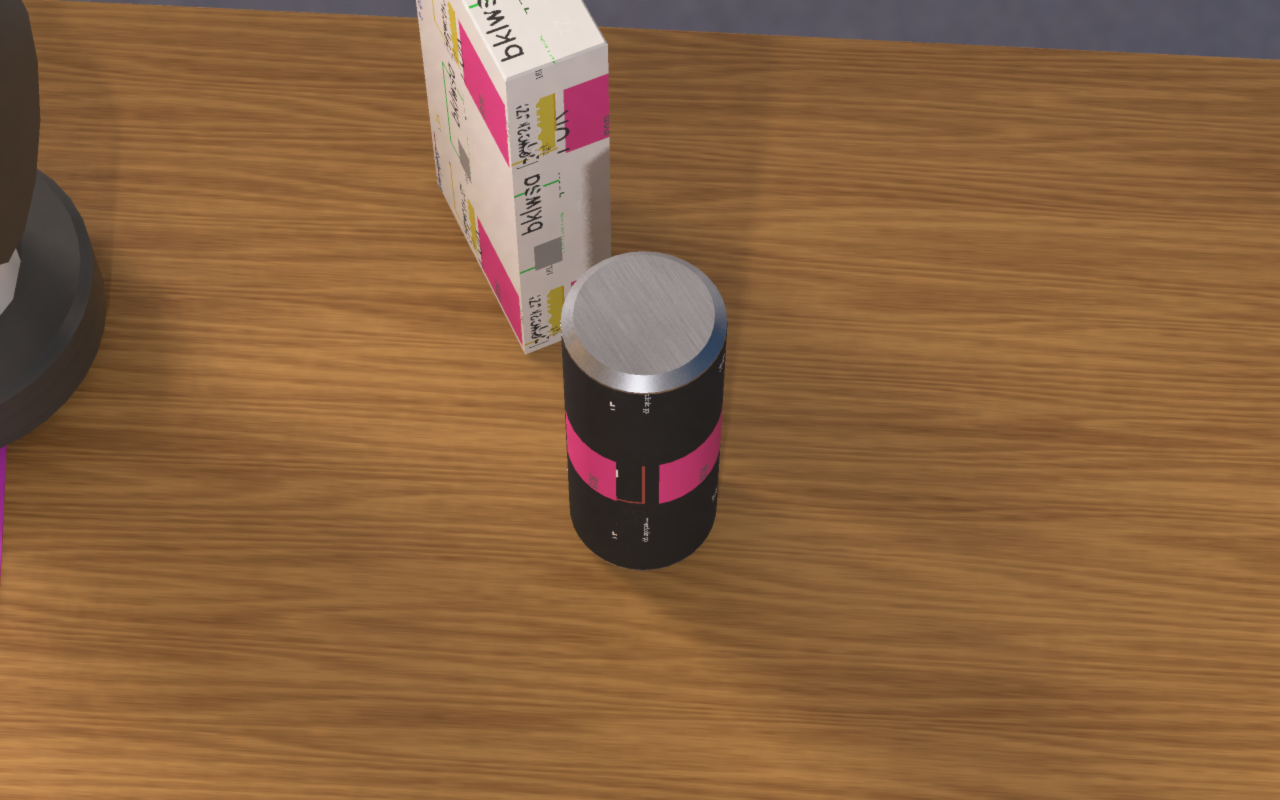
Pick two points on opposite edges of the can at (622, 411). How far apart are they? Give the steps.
Actual size ≈ 5.1 cm
Endpoints: (565, 411), (721, 411)
Size in the image = 721 − 565 = 156 px
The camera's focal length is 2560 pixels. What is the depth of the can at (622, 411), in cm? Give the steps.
Depth = focal length × actual size ÷ size in the image = 2560 × 5.1 ÷ 156 = 83.7 cm
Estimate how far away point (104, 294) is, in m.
0.96
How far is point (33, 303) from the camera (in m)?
0.93
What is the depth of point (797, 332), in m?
0.96
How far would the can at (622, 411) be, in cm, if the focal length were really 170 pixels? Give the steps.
Depth = focal length × actual size ÷ size in the image = 170 × 5.1 ÷ 156 = 5.6 cm
